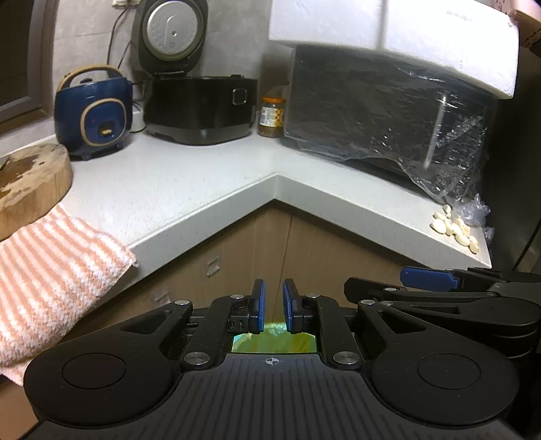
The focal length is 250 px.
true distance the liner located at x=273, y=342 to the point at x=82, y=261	49 centimeters
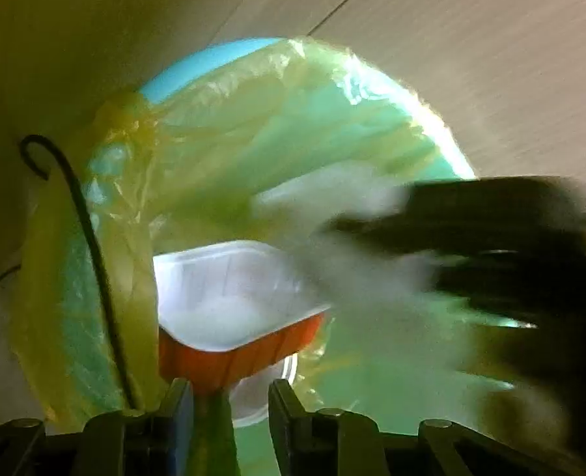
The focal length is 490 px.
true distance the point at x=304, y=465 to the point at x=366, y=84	28 centimeters
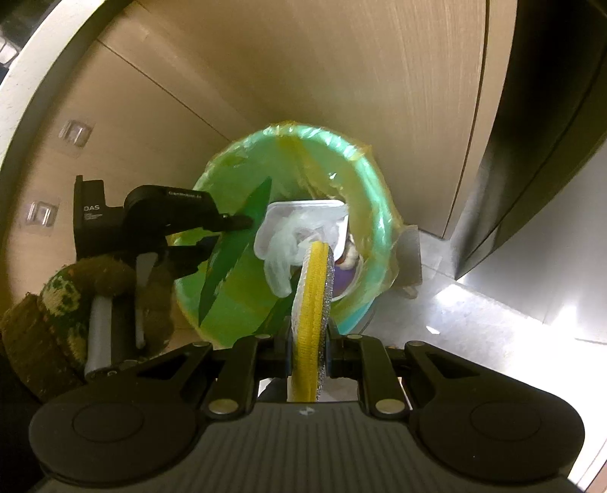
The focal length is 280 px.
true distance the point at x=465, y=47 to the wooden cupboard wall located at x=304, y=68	17 centimeters
